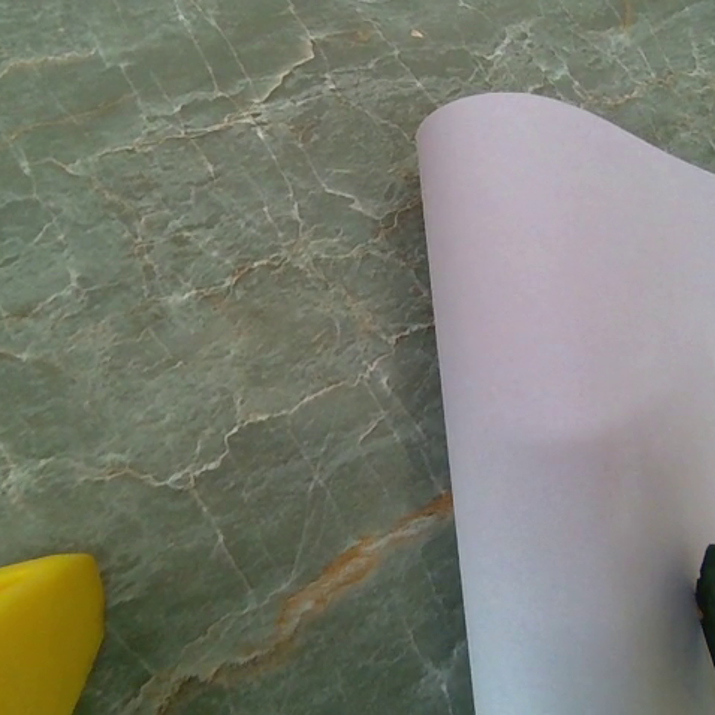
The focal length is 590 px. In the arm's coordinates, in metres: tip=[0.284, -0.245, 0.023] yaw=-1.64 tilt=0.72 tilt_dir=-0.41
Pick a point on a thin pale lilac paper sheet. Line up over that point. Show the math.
Thin pale lilac paper sheet: pixel (630, 424)
Where the gripper would land: (387, 565)
Gap right in the picture ≈ 0.038 m
Gap up in the picture ≈ 0.024 m
Picture right, in the arm's axes = (cos(yaw), sin(yaw)) = (cos(-1.64), sin(-1.64)) = (-0.069, -0.998)
Picture up, in the arm's axes = (-sin(yaw), cos(yaw)) = (0.998, -0.069)
Move = gap right × picture right + gap up × picture up = 0.038 × (-0.069, -0.998) + 0.024 × (0.998, -0.069) = (0.021, -0.040) m
Goal = tip + move = (0.284, -0.245) + (0.021, -0.040) = (0.305, -0.285) m
Length of the move = √(0.021² + (-0.040)²) = 0.045 m
Lined up to begin with (within 0.02 m)? 0.045 ≥ 0.02, so no
